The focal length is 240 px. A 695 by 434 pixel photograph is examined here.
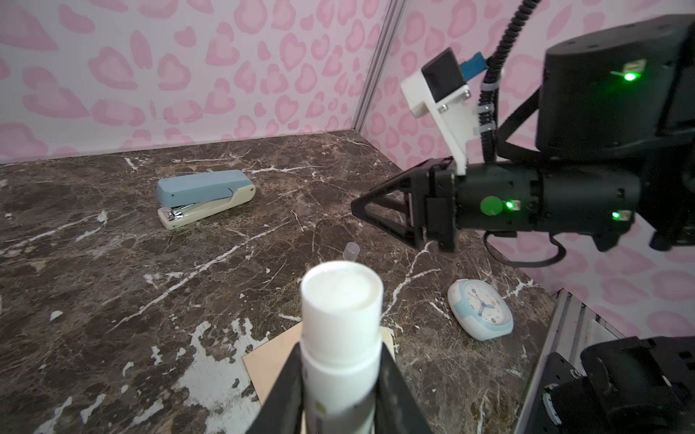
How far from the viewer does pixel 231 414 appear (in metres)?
0.25

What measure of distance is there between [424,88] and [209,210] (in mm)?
368

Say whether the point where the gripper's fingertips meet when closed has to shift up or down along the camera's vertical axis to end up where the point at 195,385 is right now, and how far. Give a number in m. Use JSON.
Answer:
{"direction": "down", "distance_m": 0.118}

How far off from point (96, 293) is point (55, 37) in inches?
14.31

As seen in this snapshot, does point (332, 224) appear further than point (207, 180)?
Yes

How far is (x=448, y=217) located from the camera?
0.624 feet

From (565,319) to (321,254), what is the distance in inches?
20.49

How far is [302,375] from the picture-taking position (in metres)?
0.07

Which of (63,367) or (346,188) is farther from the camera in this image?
(346,188)

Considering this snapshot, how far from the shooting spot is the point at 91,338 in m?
0.26

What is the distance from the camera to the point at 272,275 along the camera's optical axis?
374 millimetres

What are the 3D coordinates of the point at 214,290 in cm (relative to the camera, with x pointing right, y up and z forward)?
(-16.9, -9.5, 33.4)

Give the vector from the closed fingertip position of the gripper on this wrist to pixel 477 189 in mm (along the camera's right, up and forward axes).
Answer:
(113, 71, 102)

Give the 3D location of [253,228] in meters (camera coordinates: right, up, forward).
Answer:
(-0.148, -0.019, 0.426)

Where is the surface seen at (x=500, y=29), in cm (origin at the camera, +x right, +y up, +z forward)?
(36.5, 39.4, 54.7)

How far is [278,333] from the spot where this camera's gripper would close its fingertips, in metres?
0.26

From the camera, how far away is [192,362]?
0.893 feet

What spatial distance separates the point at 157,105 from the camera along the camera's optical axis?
0.48 metres

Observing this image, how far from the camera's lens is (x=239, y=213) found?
0.44 metres

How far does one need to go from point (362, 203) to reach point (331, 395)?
0.625ft

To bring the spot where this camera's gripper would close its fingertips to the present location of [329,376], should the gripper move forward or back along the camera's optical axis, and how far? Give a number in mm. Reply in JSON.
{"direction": "back", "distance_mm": 28}

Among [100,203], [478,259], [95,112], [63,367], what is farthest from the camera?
[478,259]

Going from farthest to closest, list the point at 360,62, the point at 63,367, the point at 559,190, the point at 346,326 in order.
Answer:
the point at 360,62
the point at 63,367
the point at 559,190
the point at 346,326

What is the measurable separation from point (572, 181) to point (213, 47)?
1.957 ft

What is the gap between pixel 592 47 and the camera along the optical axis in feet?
0.43

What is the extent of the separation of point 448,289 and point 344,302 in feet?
1.51

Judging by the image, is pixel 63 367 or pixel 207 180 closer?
pixel 63 367
